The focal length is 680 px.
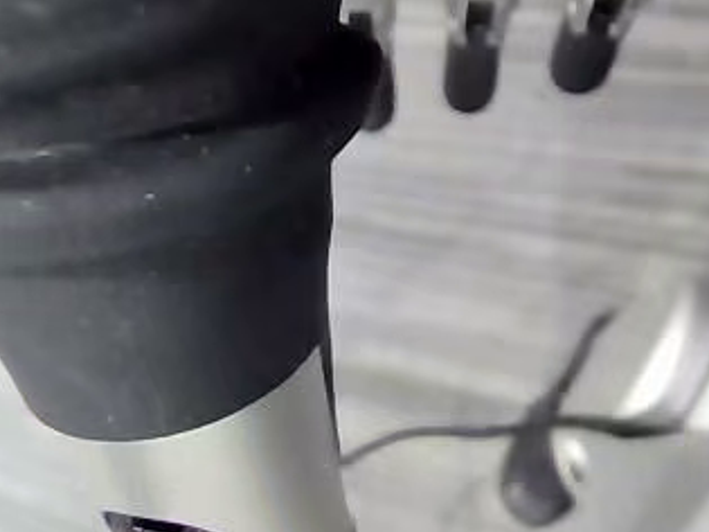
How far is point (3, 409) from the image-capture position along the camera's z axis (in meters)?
0.752

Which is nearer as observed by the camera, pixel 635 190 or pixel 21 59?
pixel 21 59

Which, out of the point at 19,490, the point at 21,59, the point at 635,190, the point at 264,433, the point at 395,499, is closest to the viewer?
the point at 21,59

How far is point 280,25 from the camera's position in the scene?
0.183 feet

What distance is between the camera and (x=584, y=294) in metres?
0.521

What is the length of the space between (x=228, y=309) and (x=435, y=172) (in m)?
0.512

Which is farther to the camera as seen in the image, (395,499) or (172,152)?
(395,499)

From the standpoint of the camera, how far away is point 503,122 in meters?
0.543

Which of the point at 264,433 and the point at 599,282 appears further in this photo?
the point at 599,282

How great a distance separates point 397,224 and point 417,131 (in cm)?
8.2

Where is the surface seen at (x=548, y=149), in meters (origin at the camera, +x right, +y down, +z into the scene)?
(0.158, -0.095, 0.529)

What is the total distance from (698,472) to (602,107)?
1.118 feet

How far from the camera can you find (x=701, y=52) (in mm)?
506

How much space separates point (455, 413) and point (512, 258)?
0.444 feet

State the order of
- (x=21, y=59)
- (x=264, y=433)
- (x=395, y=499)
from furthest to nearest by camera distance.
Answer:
1. (x=395, y=499)
2. (x=264, y=433)
3. (x=21, y=59)

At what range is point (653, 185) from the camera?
19.76 inches

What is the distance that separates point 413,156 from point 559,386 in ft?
0.731

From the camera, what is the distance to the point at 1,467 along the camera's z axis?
75.0 centimetres

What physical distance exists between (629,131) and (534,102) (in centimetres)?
7.9

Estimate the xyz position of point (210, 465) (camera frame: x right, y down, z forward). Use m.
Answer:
(-0.015, 0.021, 0.076)

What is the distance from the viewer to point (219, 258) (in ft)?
0.206

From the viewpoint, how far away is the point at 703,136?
498mm

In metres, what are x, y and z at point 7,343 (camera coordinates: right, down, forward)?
(-0.032, 0.007, 0.068)
